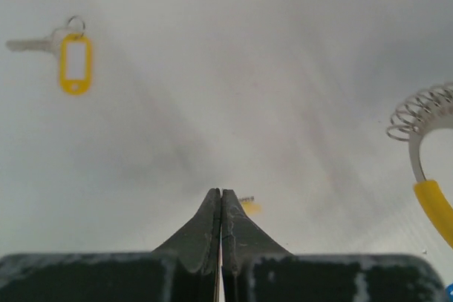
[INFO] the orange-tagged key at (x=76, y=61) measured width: 23 mm
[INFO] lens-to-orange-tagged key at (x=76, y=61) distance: 245 mm
